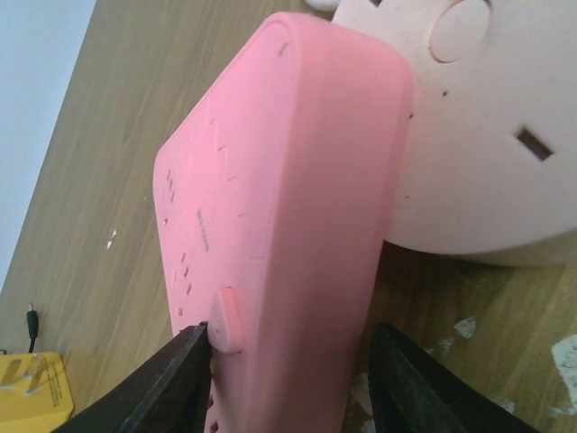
Relative to the camera, is pixel x=318, y=389 farther off than pixel x=75, y=226? Return a boolean.
=> false
Relative to the camera, is the pink socket near x=288, y=216 farther off than pixel x=70, y=338? Return a boolean.
=> false
Relative to the camera, is pixel x=65, y=225 farther off than pixel x=204, y=211? Return a boolean.
=> true
Relative to the camera, is pixel x=160, y=62 farther off than pixel x=308, y=171? Return a boolean.
=> true
how far between pixel x=204, y=211 and the pink socket near x=288, y=216
Measure in millimeters. Use a full sentence.
=> The actual distance between pixel x=204, y=211 and the pink socket near x=288, y=216 is close to 44 mm.
